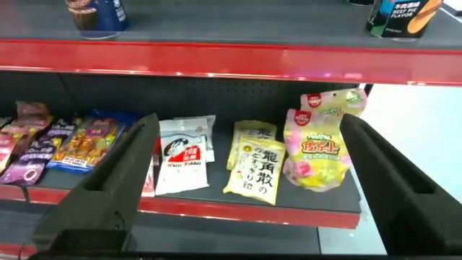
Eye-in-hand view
Prompt: For a two-finger grasp, how wide is the white packet seen at [183, 132]?
Response: ~11.6 centimeters

Prompt: Out of the blue can seen at [99, 16] and the white packet seen at [183, 132], which is closer in?
Response: The blue can

